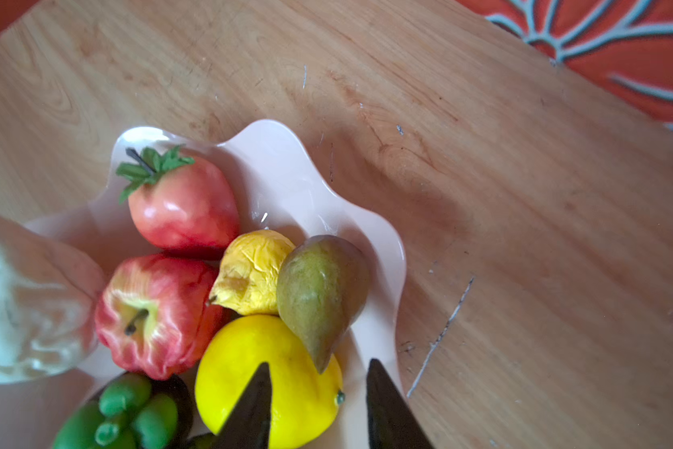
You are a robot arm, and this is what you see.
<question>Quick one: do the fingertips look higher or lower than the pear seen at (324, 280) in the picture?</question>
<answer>lower</answer>
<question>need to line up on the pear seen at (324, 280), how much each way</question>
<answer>right by 0.1 cm; up by 0.8 cm</answer>
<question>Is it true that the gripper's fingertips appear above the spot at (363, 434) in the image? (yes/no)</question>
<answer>yes</answer>
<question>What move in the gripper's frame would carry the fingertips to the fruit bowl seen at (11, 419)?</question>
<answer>left by 18.4 cm; down by 8.2 cm; forward by 3.0 cm</answer>
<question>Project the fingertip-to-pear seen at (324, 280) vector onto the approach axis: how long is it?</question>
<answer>4.0 cm</answer>
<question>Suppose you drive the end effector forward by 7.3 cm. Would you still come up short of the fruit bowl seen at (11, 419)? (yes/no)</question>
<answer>no</answer>
